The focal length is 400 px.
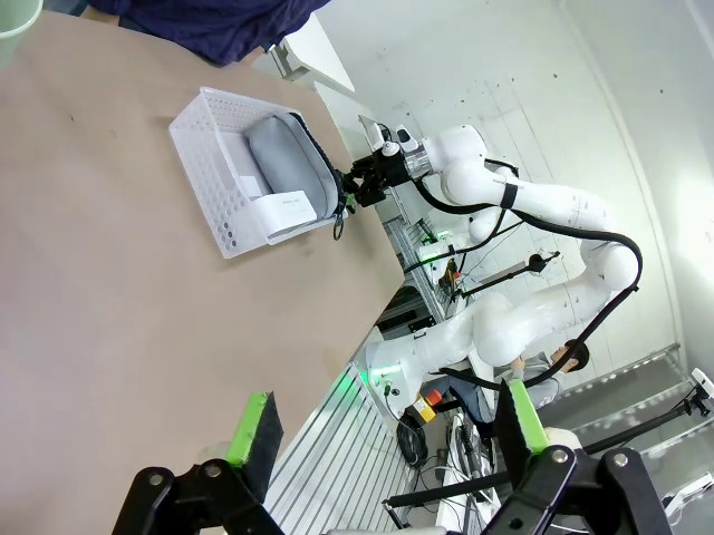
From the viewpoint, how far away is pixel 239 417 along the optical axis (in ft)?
1.317

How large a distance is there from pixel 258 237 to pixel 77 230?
20.7cm

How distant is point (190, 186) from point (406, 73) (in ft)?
10.601

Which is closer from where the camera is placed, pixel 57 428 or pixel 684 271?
pixel 57 428

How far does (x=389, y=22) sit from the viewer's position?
3.046 meters

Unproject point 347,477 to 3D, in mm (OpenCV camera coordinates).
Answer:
(-20, 418, 759)

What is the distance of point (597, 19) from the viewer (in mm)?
2091

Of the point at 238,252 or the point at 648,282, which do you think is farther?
the point at 648,282

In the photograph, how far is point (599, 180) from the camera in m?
2.826

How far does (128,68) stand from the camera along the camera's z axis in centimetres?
41.8

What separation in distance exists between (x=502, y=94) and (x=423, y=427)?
9.214ft

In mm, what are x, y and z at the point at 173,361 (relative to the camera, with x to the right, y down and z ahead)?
(-176, 84, 355)

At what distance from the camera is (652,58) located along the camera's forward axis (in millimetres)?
1742

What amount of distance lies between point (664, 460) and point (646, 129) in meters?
2.338

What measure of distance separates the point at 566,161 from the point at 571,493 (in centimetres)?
339.9

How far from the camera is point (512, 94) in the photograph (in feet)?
9.514

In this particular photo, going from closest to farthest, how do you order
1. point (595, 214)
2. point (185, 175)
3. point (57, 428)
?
point (57, 428), point (185, 175), point (595, 214)

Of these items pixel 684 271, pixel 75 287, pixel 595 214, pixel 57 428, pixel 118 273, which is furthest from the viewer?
pixel 684 271

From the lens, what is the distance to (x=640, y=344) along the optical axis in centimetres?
304.0

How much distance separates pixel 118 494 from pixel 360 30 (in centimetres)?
373.6

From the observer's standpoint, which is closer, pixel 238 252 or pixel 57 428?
pixel 57 428

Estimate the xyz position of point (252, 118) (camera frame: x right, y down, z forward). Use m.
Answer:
(-0.163, -0.243, 0.587)

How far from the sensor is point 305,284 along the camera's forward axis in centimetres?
63.3
